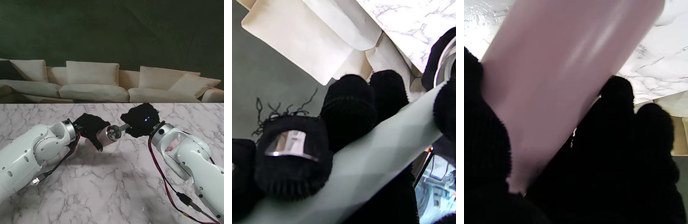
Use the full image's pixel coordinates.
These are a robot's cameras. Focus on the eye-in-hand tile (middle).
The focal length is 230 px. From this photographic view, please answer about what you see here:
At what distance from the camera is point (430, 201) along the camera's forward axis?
284.8cm

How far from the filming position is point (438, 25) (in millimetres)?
444

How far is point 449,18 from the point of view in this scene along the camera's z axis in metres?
0.407

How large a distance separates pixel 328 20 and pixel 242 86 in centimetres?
29.4

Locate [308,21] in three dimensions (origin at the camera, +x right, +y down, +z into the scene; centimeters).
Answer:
(-9.5, -24.3, 60.3)

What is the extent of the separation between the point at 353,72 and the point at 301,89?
0.190 m

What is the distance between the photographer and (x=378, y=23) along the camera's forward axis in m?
0.542

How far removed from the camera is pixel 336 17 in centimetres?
63.5

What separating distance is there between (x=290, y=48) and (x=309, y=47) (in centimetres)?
5.9

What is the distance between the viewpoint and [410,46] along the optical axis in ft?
1.910

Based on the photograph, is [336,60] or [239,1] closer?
[239,1]

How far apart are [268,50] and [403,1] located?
34.2 cm

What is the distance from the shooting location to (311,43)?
2.082 ft

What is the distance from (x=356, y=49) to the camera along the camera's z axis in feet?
2.404

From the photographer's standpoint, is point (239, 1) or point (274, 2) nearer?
point (239, 1)

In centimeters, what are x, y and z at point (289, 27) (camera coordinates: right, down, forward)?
(-14.3, -21.9, 57.8)

